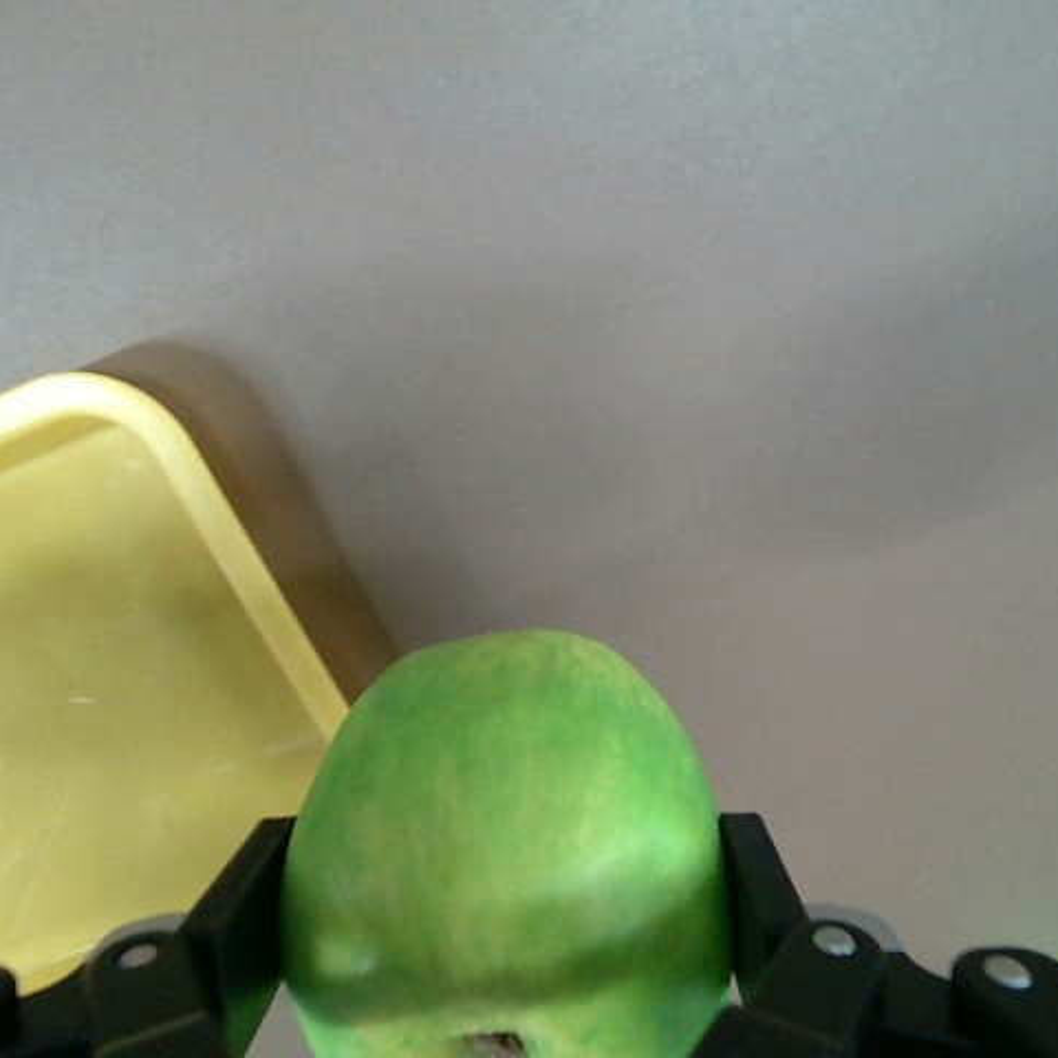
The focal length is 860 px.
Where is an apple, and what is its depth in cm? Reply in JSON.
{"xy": [505, 869], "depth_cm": 12.1}
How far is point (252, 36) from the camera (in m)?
0.260
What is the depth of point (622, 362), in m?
0.302
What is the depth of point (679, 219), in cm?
28.3
